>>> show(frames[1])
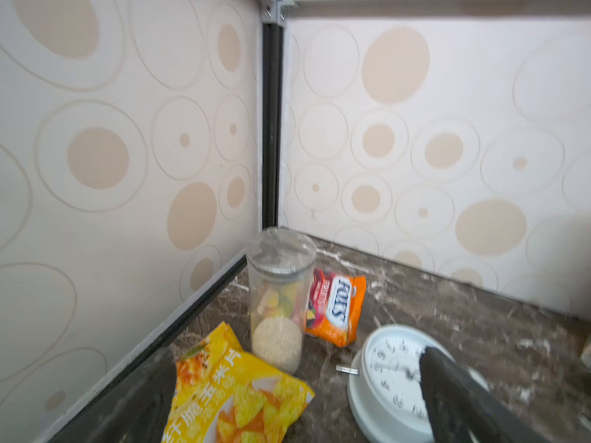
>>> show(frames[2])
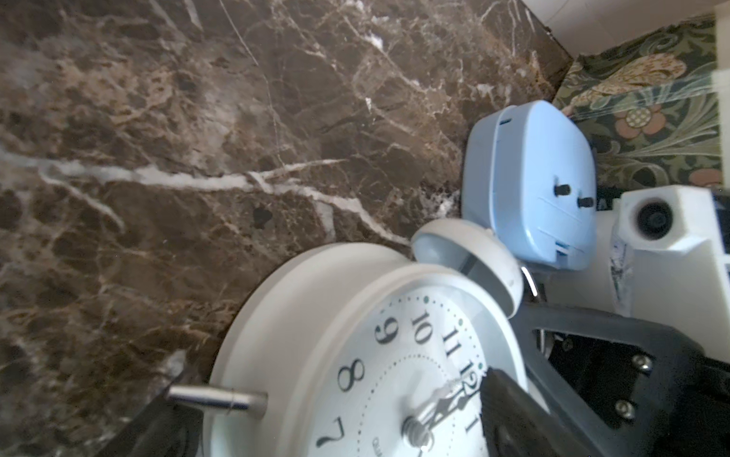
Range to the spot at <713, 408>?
14.7cm

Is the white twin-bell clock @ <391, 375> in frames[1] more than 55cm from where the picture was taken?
No

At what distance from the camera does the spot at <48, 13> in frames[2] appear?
8.7cm

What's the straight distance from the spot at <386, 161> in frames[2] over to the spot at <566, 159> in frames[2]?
11.1cm

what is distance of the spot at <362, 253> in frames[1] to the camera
51.2cm

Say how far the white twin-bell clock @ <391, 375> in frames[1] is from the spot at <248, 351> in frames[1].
16.8cm

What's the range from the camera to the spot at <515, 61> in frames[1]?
34.9cm

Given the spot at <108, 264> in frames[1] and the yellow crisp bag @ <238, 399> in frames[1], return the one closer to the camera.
The yellow crisp bag @ <238, 399> in frames[1]

